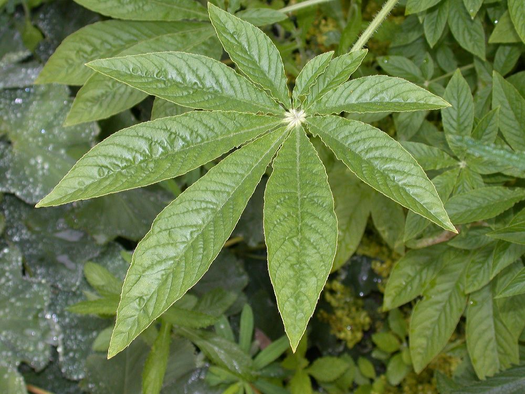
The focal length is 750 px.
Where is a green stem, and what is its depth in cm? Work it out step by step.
Position in the image: (451, 73)
Opposite edges: (427, 83), (473, 64)
Size in pixels = √((473 − 427)² + (83 − 64)²) = 50 px
Real size ≈ 2.8 cm
Distance from the camera = focal length × real size ÷ size in pixels = 750 × 2.8 ÷ 50 = 42.0 cm
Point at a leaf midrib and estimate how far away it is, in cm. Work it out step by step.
Position in the image: (157, 158)
Opposite edges: (55, 199), (279, 121)
Size in pixels = √((279 − 55)² + (199 − 121)²) = 237 px
Real size ≈ 9.0 cm
Distance from the camera = focal length × real size ÷ size in pixels = 750 × 9.0 ÷ 237 = 28.5 cm
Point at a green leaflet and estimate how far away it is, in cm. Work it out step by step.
Position in the image: (155, 153)
Opposite edges: (38, 205), (275, 117)
Size in pixels = √((275 − 38)² + (205 − 117)²) = 253 px
Real size ≈ 9.7 cm
Distance from the camera = focal length × real size ÷ size in pixels = 750 × 9.7 ÷ 253 = 28.8 cm
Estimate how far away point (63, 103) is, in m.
0.459
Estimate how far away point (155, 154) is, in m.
0.288
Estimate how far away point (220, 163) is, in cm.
29.4
